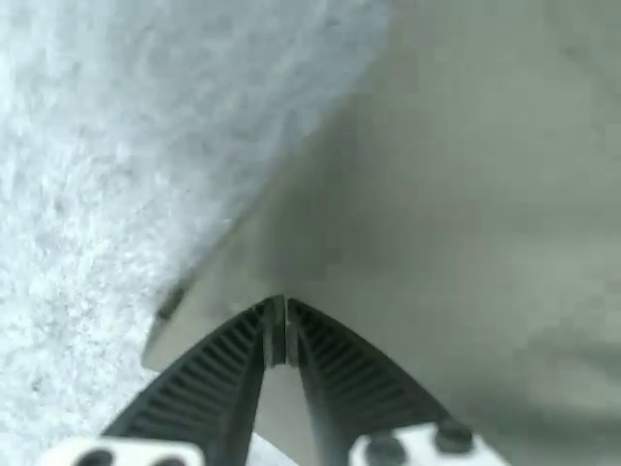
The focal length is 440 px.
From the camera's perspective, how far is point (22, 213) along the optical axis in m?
0.16

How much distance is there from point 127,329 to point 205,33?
113 millimetres

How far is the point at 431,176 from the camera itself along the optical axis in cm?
13.6

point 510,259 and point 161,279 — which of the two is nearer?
point 510,259

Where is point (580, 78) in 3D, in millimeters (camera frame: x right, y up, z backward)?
(84, 48, -135)

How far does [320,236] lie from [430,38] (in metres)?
0.07

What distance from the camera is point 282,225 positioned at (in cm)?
14.7

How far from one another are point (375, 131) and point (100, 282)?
0.12 meters

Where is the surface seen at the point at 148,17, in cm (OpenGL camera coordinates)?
(-4.9, 6.7, -13.6)

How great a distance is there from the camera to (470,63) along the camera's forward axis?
135 mm

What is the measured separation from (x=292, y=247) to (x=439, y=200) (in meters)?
0.05

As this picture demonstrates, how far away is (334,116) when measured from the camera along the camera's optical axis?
0.468 feet

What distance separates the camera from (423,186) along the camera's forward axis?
0.14 m

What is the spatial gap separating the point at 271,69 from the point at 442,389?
0.13 m

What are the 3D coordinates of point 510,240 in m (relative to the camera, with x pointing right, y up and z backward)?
(0.064, -0.002, -0.140)

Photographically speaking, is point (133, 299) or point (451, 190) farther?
point (133, 299)

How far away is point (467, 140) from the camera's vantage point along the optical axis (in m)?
0.13

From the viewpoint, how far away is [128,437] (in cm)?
7.8

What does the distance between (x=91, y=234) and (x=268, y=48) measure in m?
0.09

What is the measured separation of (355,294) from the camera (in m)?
0.15
